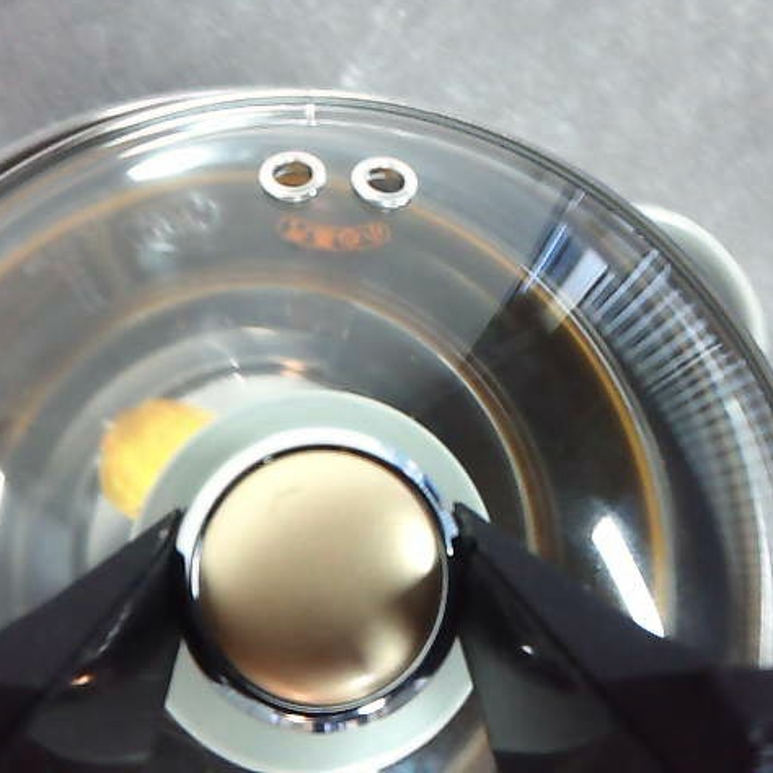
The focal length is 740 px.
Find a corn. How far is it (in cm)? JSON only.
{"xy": [147, 450], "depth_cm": 19.0}
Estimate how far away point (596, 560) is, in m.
0.180
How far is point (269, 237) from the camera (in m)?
0.190
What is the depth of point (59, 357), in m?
0.188
